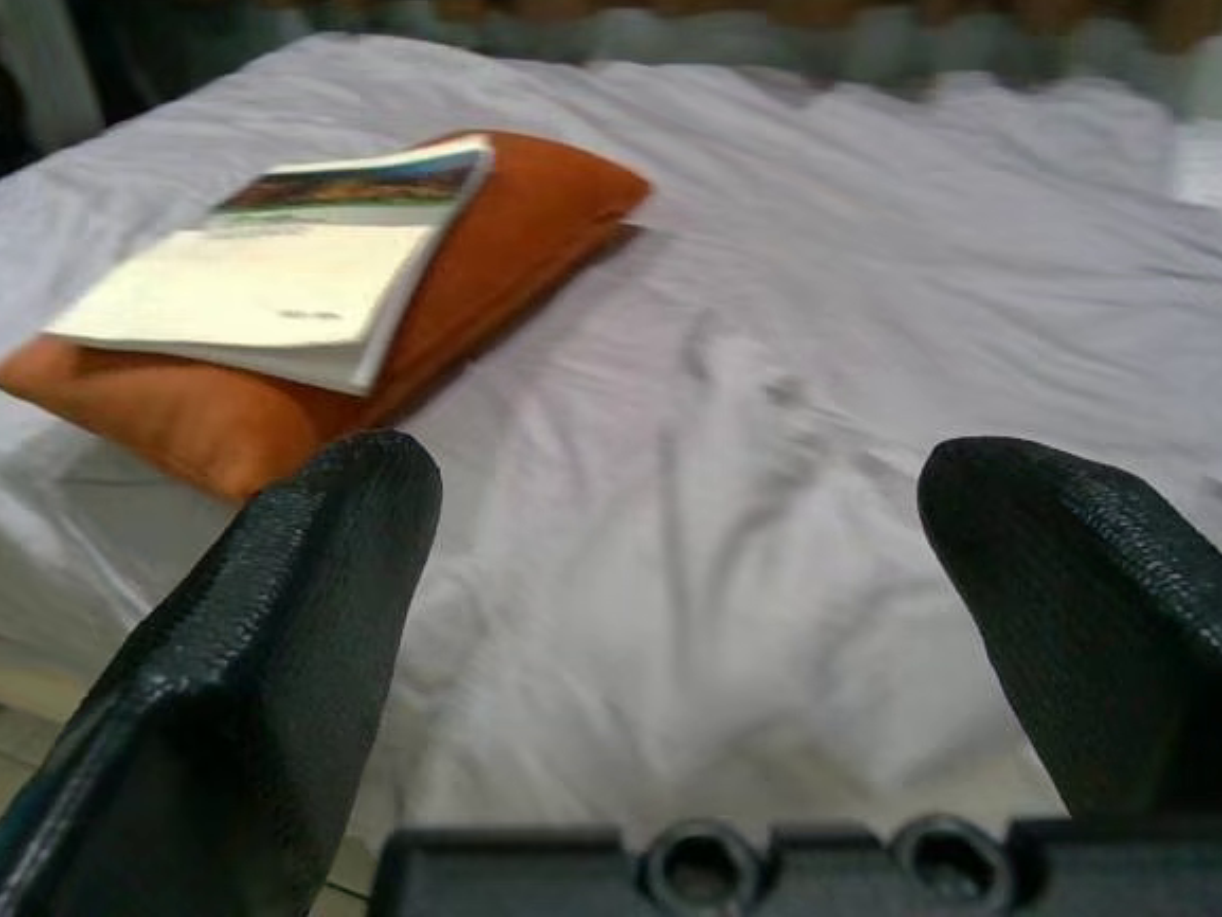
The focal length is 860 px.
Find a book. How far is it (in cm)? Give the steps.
Location: (295, 280)
Edges: (50, 322), (429, 262)
Size in pixels = sqrt((429 - 50)^2 + (322 - 262)^2) = 384 px
Physical size: about 22.4 cm
Distance from the camera = focal length * physical size / size in pixels = 860 * 22.4 / 384 = 50.2 cm
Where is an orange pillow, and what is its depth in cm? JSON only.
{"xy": [223, 428], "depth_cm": 47.1}
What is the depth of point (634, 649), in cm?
41.1
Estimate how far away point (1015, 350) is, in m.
0.621
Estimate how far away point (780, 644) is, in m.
0.395
